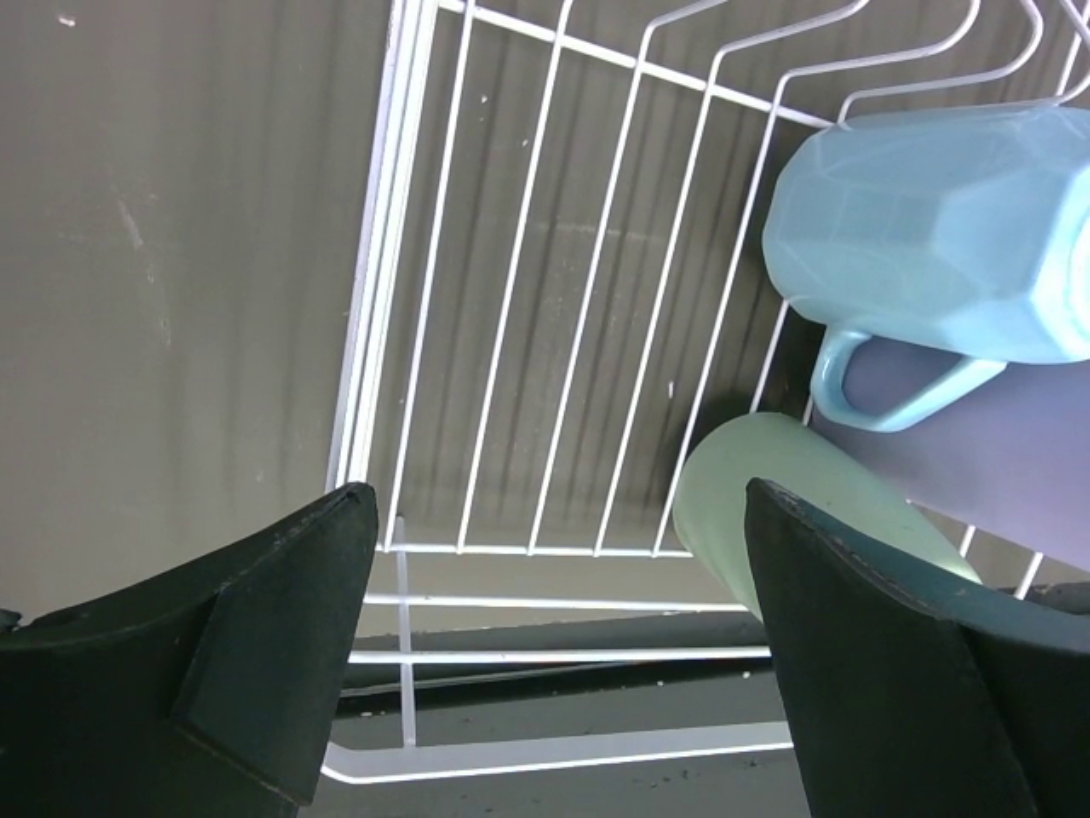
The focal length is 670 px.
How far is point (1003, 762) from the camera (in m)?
0.063
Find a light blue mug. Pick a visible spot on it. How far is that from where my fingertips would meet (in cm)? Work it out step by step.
Where the fingertips would meet: at (558, 496), depth ≈ 14.9 cm
Light blue mug: at (929, 229), depth ≈ 19.4 cm
Ahead = object depth - fingertip depth = 19.4 - 14.9 = 4.5 cm
Right of the fingertips ≈ 10.9 cm
Down from the fingertips ≈ -7.2 cm
Straight-line distance = √(ahead² + right² + down²) = √(4.5² + 10.9² + (-7.2)²) = 13.8 cm
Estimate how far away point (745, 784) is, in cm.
38.4
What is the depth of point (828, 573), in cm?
10.1
